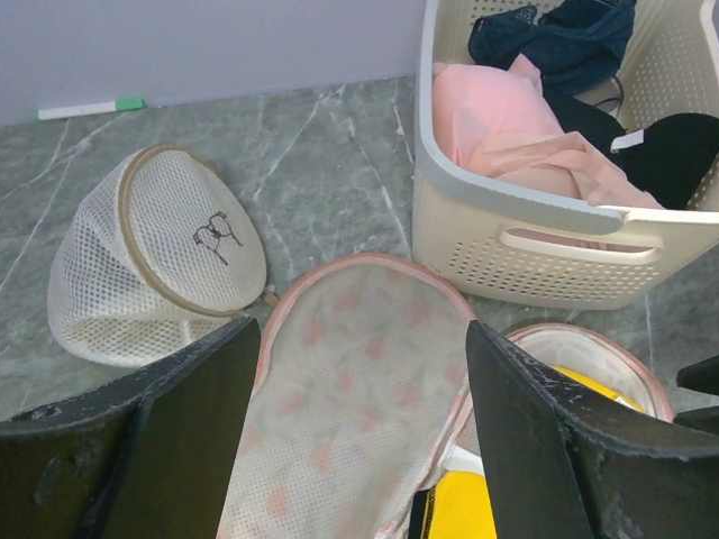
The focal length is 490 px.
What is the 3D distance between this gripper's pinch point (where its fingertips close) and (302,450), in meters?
0.272

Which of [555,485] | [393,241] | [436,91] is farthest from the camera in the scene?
[393,241]

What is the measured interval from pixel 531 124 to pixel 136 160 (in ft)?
1.103

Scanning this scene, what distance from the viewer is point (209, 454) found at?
4.25 inches

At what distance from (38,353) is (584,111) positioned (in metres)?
0.602

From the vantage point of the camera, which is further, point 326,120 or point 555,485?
point 326,120

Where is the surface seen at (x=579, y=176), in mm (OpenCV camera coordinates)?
(193, -81, 415)

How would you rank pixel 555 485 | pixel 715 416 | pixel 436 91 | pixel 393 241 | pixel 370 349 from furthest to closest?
pixel 393 241
pixel 370 349
pixel 436 91
pixel 715 416
pixel 555 485

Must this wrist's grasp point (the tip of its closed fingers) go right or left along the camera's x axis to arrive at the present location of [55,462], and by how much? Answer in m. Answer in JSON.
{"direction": "left", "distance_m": 0.036}

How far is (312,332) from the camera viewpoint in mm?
468

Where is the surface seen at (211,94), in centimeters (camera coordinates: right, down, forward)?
(-18.3, -21.7, 60.9)

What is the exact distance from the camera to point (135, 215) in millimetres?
377

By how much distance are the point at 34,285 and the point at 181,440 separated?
1.613 feet

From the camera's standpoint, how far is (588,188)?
1.346ft

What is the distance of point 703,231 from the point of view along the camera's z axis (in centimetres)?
32.3

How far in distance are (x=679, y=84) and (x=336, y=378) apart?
1.451 feet

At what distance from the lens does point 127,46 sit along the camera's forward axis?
54.2cm

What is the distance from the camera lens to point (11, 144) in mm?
574

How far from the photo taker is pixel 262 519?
0.347 metres

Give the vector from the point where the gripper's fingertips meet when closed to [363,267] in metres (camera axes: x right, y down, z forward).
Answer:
(0.004, -0.020, 0.348)

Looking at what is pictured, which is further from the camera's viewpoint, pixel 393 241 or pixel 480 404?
pixel 393 241

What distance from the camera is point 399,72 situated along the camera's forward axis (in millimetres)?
626

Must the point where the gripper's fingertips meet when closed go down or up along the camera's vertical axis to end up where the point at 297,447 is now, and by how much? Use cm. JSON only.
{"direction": "down", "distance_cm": 12.4}

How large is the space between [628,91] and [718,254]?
21.2 cm

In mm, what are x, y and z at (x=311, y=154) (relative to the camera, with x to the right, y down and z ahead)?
(-55, -134, 569)

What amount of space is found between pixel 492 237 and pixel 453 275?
0.297 feet

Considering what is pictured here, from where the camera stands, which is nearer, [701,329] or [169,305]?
[169,305]
